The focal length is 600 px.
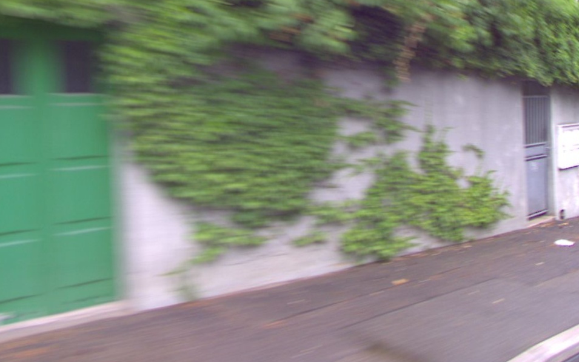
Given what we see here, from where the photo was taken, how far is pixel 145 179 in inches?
191

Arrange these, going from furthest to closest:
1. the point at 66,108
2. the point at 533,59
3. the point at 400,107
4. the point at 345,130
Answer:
the point at 533,59 > the point at 400,107 > the point at 345,130 > the point at 66,108

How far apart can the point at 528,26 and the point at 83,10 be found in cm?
548

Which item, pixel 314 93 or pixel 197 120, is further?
pixel 314 93

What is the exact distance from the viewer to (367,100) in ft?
21.4

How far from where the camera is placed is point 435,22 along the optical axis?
246 inches

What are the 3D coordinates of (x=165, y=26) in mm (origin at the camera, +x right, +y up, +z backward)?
(-1011, 1211, -4808)

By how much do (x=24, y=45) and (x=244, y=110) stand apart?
185 cm

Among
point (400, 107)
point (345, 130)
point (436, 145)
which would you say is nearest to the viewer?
point (345, 130)

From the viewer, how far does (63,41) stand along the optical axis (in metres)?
4.58

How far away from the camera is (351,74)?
21.0 ft

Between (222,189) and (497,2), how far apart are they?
420cm

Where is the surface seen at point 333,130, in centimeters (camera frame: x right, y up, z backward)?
(43, 48, -600)

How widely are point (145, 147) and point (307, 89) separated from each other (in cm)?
176

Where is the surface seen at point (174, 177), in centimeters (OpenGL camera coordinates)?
(-94, 2, -490)

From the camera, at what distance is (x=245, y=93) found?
5.38m

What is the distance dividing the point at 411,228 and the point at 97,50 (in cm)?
413

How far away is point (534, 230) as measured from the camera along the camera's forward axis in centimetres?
890

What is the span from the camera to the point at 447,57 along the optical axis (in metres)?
7.00

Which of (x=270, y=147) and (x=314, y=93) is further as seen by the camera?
(x=314, y=93)

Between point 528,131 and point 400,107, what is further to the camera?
point 528,131

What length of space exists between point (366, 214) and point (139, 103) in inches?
113

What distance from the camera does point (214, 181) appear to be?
5084 mm
